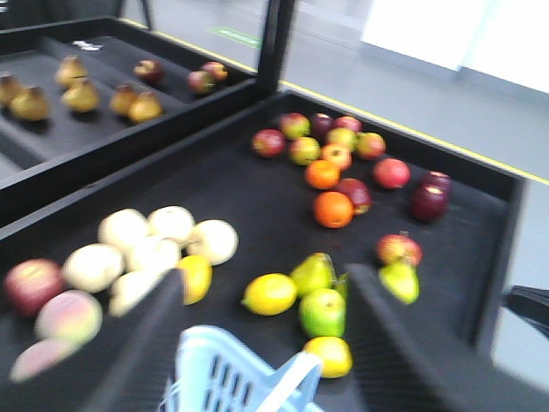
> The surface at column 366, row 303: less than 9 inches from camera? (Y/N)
Y.
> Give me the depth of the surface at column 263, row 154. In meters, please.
1.132
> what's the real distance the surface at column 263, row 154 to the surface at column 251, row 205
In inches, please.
8.1
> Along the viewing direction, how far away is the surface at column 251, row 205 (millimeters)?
976
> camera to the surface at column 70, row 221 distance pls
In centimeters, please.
78.6
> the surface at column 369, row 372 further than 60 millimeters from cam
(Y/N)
Y.
